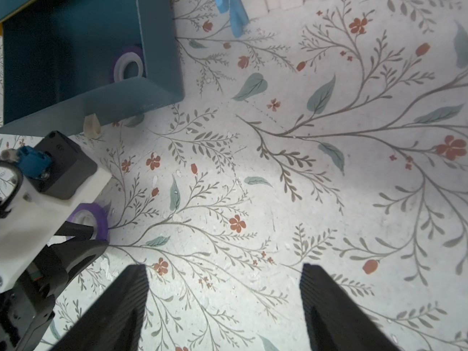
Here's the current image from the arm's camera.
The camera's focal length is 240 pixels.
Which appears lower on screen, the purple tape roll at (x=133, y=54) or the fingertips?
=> The fingertips
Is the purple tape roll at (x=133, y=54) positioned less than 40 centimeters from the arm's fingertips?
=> Yes
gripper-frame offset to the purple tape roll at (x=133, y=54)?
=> Left: 10.1 centimeters, then up: 5.0 centimeters, then forward: 21.4 centimeters
